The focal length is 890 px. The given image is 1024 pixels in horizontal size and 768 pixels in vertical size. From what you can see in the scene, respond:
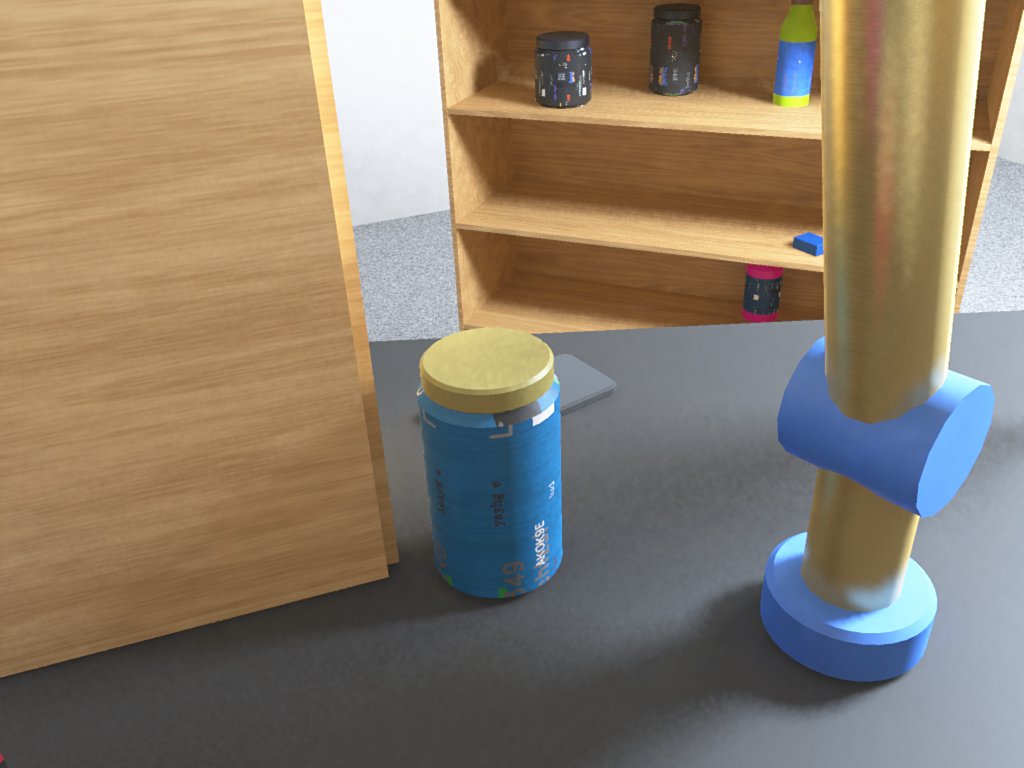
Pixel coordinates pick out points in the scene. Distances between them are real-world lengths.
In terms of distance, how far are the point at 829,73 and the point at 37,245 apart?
332mm

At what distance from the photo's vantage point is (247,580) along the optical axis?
51.1 centimetres

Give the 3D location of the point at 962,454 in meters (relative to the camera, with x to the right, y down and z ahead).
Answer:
(0.210, 0.033, 0.414)

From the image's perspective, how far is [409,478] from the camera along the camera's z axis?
2.084 ft

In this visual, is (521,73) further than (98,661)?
Yes

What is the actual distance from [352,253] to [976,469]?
0.454 meters

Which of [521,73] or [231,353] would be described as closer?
[231,353]

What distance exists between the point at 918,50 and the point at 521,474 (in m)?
0.278

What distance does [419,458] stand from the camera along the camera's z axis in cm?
65.6

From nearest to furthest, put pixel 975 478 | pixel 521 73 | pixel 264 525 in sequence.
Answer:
1. pixel 264 525
2. pixel 975 478
3. pixel 521 73

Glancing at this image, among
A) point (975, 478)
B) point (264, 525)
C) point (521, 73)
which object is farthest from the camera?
point (521, 73)

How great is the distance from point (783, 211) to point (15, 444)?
127.3cm

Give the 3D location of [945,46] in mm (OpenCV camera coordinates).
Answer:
(141, -110, 289)

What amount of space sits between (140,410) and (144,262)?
0.257ft

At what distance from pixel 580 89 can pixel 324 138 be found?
3.221 ft

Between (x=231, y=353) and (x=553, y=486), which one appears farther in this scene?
(x=553, y=486)

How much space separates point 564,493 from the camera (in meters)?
0.613

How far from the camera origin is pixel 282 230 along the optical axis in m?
0.421

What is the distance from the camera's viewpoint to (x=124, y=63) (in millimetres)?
367

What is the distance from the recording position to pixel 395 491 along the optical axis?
623 mm

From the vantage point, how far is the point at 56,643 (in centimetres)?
49.0

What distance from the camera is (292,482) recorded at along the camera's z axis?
49.0 cm

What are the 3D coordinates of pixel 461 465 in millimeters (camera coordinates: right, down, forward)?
(-27, 44, 476)
